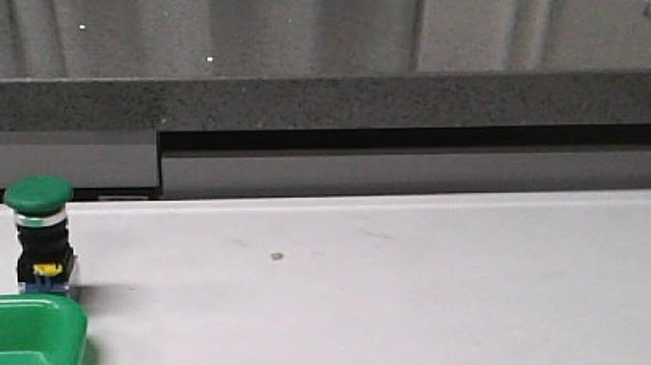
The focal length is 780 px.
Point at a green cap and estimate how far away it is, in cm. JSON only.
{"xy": [34, 196], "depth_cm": 43.0}
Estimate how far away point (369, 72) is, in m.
0.561
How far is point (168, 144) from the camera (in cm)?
59.3
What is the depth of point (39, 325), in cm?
42.6
